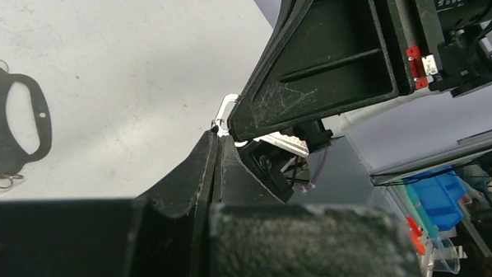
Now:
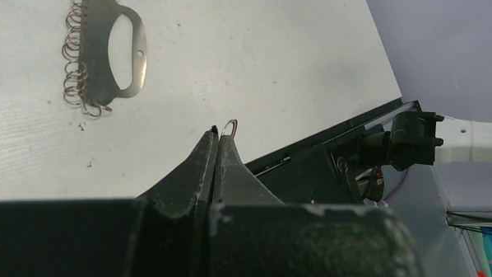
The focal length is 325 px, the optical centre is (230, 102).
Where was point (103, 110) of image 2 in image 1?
[14, 180]
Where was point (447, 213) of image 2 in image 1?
[371, 175]
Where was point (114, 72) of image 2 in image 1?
[19, 140]
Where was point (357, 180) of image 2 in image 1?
[283, 171]
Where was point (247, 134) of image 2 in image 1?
[167, 161]
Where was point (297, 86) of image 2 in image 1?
[208, 103]
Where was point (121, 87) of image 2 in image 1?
[29, 152]
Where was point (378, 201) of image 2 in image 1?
[306, 185]
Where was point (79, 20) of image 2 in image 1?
out of view
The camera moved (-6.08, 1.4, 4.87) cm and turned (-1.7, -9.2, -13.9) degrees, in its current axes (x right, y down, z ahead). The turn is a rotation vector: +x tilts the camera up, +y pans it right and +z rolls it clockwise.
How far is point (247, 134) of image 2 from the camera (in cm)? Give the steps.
In image 1: (167, 161)
Lens distortion: small
Without the rotation = (167, 161) rotated by (1.7, 9.2, 13.9) degrees = (209, 140)
Disparity in x = 209 - 247 = -38 px
Pixels from centre = 209 - 230 = -21 px
Depth = (focal length * move right - pixels from centre * move ahead) / disparity = (325 * (-6.08) - (-21) * 4.87) / (-38) = (-1976 - (-102.27)) / (-38) = -1873.73 / (-38) = 49.3 cm
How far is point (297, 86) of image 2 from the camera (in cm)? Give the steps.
In image 1: (208, 103)
Lens distortion: small
Without the rotation = (208, 103) rotated by (1.7, 9.2, 13.9) degrees = (261, 94)
Disparity in x = 261 - 297 = -36 px
Pixels from centre = 261 - 230 = 31 px
Depth = (focal length * move right - pixels from centre * move ahead) / disparity = (325 * (-6.08) - 31 * 4.87) / (-36) = (-1976 - 150.97) / (-36) = -2126.97 / (-36) = 59.1 cm
